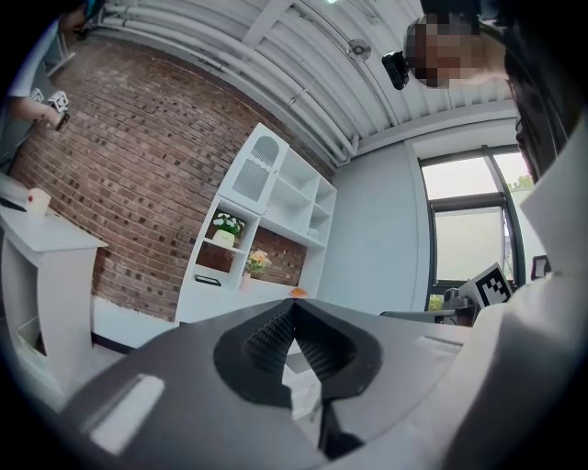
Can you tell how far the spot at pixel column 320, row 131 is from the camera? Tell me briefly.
The spot at pixel column 320, row 131 sits 1396 mm from the camera.
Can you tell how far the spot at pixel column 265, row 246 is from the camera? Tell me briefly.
The spot at pixel column 265, row 246 sits 1227 mm from the camera.
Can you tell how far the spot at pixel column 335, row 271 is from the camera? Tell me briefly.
The spot at pixel column 335, row 271 sits 1447 mm from the camera.
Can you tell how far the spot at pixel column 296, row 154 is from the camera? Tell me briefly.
The spot at pixel column 296, row 154 sits 1108 mm from the camera.
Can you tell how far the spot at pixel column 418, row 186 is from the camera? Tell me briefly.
The spot at pixel column 418, row 186 sits 1067 mm from the camera.
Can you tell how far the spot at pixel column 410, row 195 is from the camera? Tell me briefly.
The spot at pixel column 410, row 195 sits 1118 mm from the camera.
